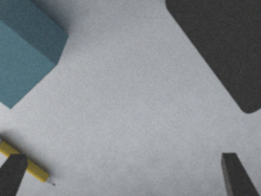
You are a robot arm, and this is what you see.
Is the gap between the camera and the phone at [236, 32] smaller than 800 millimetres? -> Yes
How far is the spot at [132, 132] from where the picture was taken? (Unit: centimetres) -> 38.6
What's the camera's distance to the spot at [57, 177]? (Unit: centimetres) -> 42.1
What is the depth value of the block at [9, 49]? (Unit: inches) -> 10.8
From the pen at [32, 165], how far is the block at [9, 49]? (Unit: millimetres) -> 167
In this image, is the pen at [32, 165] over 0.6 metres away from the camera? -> No
